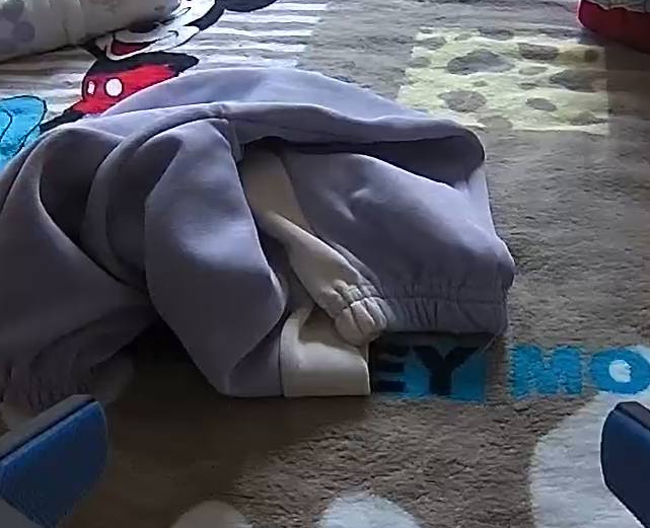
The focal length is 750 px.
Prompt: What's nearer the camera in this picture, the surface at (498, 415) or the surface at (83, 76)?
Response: The surface at (498, 415).

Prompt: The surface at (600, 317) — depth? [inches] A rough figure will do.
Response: 14 inches.

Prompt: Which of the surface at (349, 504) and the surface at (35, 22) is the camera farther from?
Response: The surface at (35, 22).

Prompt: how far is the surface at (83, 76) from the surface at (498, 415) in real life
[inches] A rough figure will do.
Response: 17 inches.

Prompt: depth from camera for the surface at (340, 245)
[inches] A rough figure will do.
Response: 14 inches.

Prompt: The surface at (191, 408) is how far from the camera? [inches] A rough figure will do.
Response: 13 inches.

